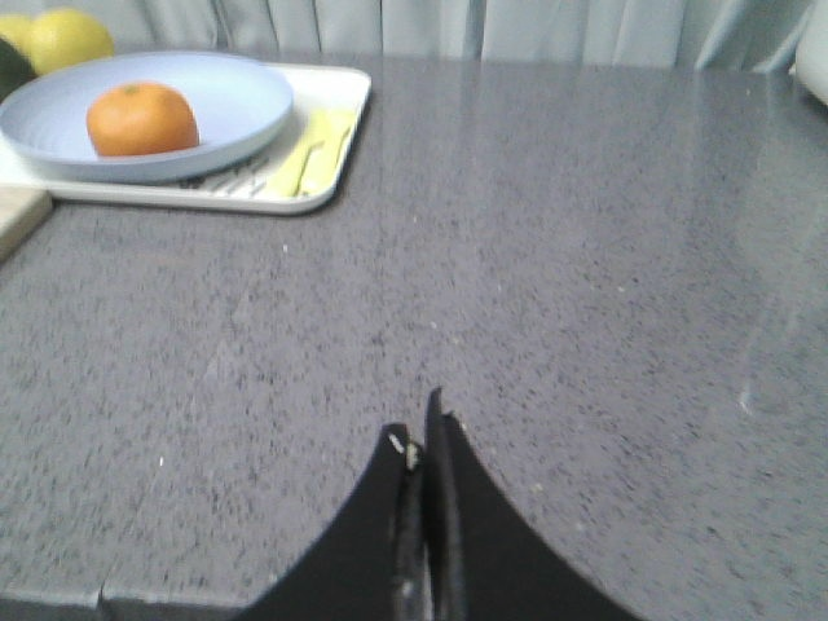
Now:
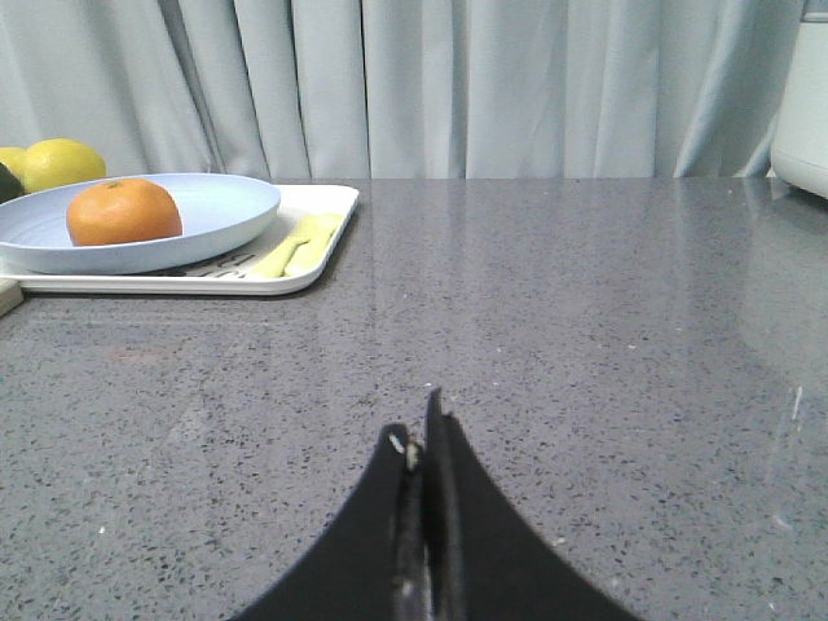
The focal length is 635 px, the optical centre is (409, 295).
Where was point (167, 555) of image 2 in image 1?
[217, 488]
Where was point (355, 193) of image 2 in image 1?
[366, 82]
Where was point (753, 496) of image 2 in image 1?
[703, 451]
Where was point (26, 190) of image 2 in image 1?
[37, 71]
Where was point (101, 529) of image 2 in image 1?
[160, 461]
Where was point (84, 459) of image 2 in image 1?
[136, 391]
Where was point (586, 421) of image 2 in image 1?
[571, 369]
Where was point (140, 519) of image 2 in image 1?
[191, 452]
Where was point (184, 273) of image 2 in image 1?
[202, 181]
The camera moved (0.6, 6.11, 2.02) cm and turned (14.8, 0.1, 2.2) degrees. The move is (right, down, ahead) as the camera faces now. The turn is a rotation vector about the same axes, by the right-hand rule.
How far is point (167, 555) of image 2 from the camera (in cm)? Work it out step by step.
In image 1: (217, 488)
Lens distortion: small
Corrected for the turn = (217, 488) rotated by (-14.8, -0.1, -2.2) degrees = (203, 696)
Parallax in y = 696 - 555 = 141 px
Pixels from centre = 696 - 295 = 401 px
Depth = (focal length · move down - pixels from centre · move ahead) / parallax = (635 · 6.11 - 401 · 2.02) / 141 = (3879.85 - 810.02) / 141 = 3069.83 / 141 = 21.8 cm
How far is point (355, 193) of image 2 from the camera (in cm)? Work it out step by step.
In image 1: (366, 82)
Lens distortion: small
Corrected for the turn = (366, 82) rotated by (-14.8, -0.1, -2.2) degrees = (362, 255)
Parallax in y = 255 - 193 = 62 px
Pixels from centre = 255 - 295 = -40 px
Depth = (focal length · move down - pixels from centre · move ahead) / parallax = (635 · 6.11 - (-40) · 2.02) / 62 = (3879.85 - (-80.8)) / 62 = 3960.65 / 62 = 63.9 cm
